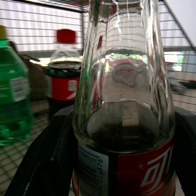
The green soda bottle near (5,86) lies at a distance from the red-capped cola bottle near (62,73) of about 0.07 meters.
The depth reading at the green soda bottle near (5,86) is 0.20 meters.
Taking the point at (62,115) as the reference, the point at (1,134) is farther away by 0.15 meters.
